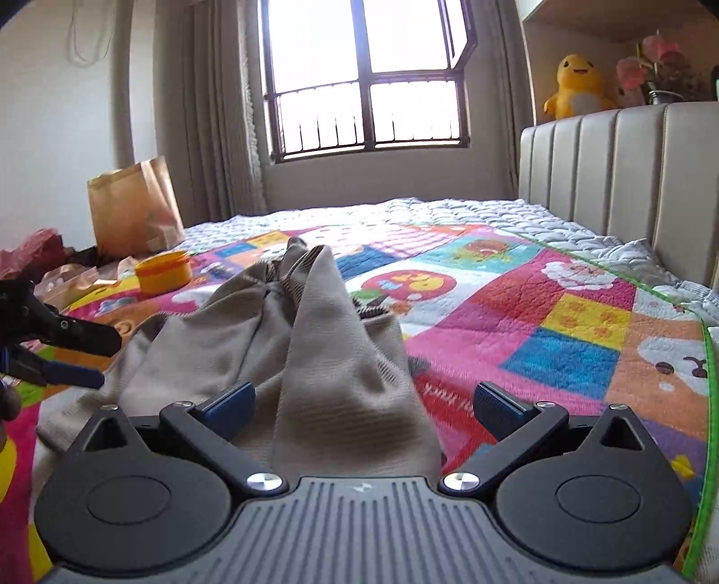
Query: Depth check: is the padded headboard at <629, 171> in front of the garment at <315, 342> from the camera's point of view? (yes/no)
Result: No
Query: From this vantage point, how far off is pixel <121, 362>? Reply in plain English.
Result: 28.0 centimeters.
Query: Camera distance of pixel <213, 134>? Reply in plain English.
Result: It's roughly 196.4 centimeters from the lens.
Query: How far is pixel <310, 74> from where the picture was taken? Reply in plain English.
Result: I'd say 195.3 centimeters.
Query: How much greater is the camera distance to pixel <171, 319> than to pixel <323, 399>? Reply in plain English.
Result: Pixel <171, 319> is 15.5 centimeters farther back.
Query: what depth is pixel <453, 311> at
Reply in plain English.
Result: 36.2 centimeters, roughly.
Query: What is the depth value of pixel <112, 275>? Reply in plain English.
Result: Maybe 77.6 centimeters.
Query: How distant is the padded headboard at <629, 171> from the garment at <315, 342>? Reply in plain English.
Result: About 73.1 centimeters, straight-line.
